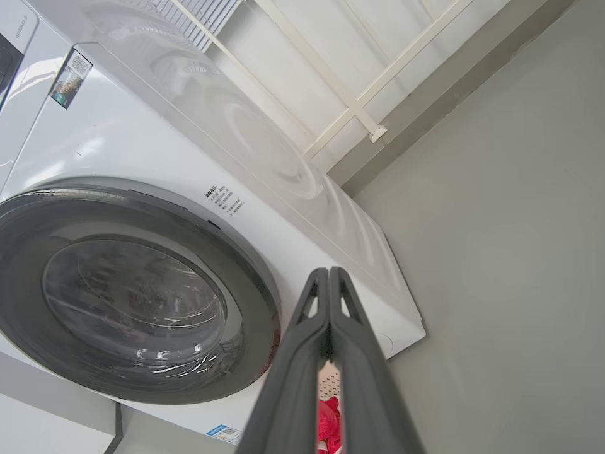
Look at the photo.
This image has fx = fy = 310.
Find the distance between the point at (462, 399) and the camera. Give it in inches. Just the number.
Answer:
19.5
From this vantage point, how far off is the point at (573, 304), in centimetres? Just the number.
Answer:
46.1
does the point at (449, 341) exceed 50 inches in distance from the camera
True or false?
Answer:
false
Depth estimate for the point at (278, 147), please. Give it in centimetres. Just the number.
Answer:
70.5
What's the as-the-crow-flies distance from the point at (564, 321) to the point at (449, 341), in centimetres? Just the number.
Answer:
19.9
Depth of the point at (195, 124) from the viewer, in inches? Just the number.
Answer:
17.8
